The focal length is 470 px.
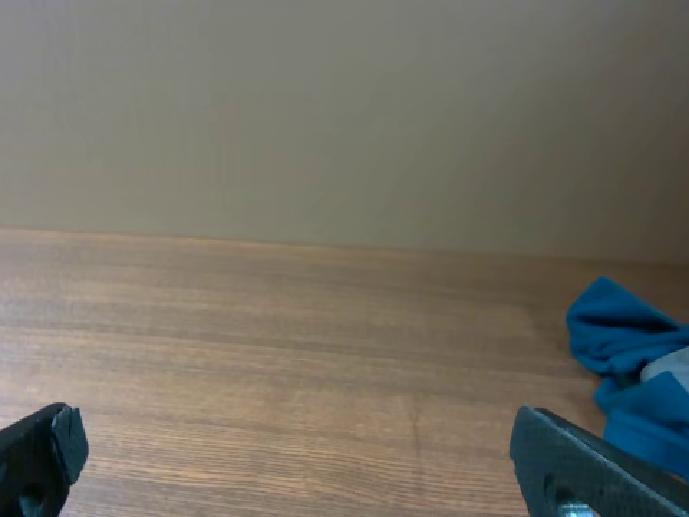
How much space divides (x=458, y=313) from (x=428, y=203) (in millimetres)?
163

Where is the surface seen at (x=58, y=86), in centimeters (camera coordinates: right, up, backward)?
(-34.3, 20.6, -52.3)

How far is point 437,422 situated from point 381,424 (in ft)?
0.138

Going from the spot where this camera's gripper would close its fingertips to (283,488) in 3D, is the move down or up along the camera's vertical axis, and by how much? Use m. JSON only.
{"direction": "down", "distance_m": 0.111}

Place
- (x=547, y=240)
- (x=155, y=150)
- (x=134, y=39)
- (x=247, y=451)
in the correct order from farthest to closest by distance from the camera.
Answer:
(x=547, y=240)
(x=155, y=150)
(x=134, y=39)
(x=247, y=451)

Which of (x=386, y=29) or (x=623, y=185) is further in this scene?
(x=623, y=185)

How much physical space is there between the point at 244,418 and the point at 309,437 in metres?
0.050

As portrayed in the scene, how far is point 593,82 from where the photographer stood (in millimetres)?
537

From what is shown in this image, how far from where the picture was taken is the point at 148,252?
0.571m

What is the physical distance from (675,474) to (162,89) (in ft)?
1.918

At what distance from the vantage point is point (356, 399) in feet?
1.212

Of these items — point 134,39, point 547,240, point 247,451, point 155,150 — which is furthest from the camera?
point 547,240

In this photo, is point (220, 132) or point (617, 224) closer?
point (220, 132)

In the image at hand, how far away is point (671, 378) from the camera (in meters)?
0.337

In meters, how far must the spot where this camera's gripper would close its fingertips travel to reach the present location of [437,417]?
0.290

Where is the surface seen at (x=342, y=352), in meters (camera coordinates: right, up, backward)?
(-0.003, -0.085, -0.421)

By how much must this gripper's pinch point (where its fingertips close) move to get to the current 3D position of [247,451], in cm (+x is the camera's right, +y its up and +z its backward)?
(-5.7, -9.7, -21.8)

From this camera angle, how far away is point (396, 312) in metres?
0.490

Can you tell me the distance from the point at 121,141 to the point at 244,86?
0.173 meters

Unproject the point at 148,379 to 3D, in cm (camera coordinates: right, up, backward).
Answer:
(-15.9, -9.9, -36.4)

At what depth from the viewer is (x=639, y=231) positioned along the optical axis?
2.041ft

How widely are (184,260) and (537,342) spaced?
1.310ft

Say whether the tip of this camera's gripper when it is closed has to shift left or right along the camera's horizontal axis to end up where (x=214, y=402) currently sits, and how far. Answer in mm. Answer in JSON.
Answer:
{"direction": "left", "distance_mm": 91}

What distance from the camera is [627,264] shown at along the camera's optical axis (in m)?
0.639

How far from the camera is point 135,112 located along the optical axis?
540mm

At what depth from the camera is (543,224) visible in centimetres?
61.6

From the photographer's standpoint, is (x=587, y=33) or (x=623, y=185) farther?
(x=623, y=185)
